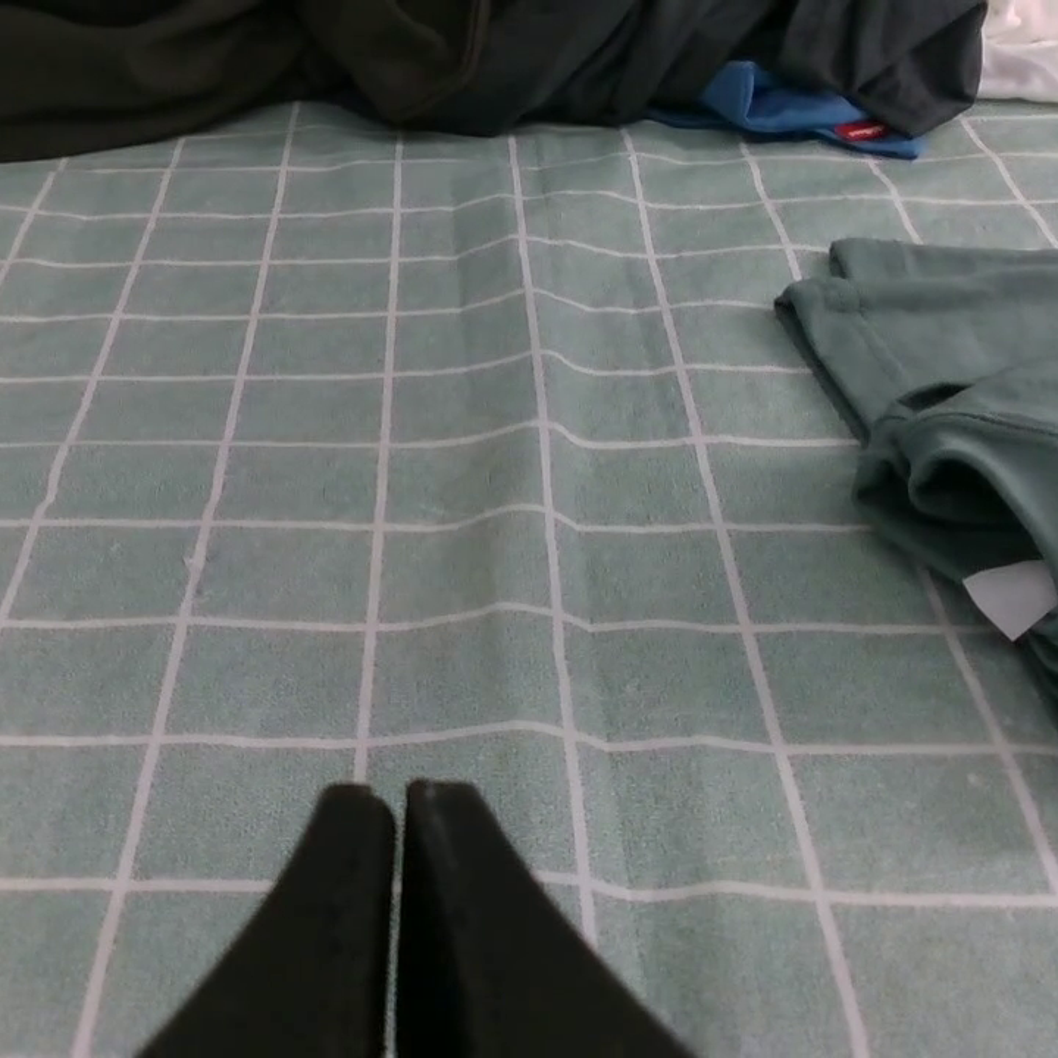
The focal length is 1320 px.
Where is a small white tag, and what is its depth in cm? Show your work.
Pixel: (1014, 589)
Endpoints: (984, 614), (1046, 567)
Apparent size = √((1046 − 984)² + (614 − 567)²) = 78 px
Actual size ≈ 1.7 cm
Distance = focal length × actual size ÷ apparent size = 1320 × 1.7 ÷ 78 = 28.8 cm
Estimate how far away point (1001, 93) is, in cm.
57.8
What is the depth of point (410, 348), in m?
0.43
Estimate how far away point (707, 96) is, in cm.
55.4
